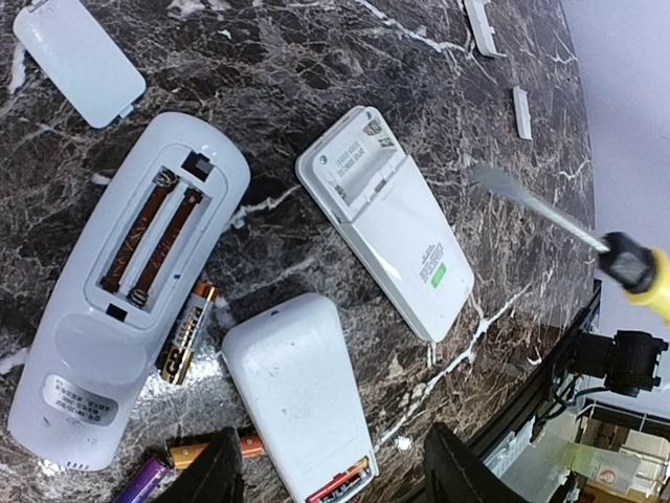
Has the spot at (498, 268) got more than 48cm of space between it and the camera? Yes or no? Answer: No.
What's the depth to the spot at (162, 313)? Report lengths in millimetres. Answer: 113mm.
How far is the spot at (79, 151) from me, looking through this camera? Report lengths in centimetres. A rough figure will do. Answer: 11cm.
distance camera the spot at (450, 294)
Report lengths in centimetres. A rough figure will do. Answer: 21cm.
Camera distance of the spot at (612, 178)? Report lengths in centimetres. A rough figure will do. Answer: 47cm.
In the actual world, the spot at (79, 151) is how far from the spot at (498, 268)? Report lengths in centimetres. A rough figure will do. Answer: 29cm.
